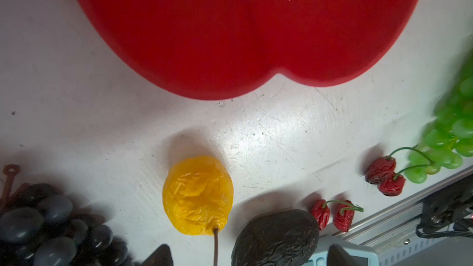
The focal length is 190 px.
In this photo, the way the dark avocado must go, left or right, to reach the small yellow fruit at column 197, row 189 is left.
The dark avocado is the target; the vertical direction the small yellow fruit at column 197, row 189 needs to travel in the image is down.
